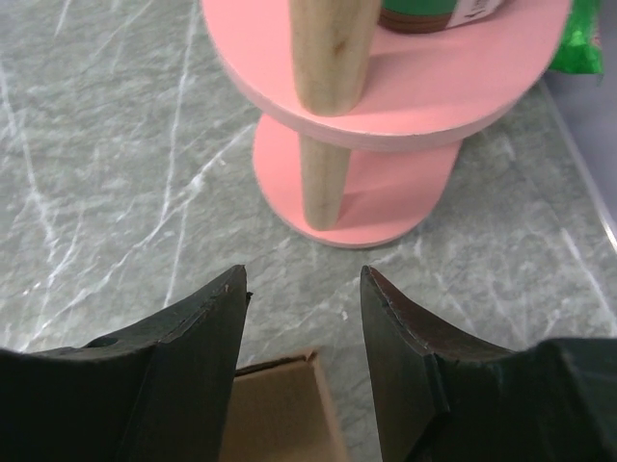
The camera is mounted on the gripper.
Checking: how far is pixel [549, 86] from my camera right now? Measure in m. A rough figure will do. about 0.41m
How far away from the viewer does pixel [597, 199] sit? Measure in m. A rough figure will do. about 0.36m
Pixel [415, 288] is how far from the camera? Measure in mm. about 335mm
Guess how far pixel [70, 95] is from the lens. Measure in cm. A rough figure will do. about 39cm
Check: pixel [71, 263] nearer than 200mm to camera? no
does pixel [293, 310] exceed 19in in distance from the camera no
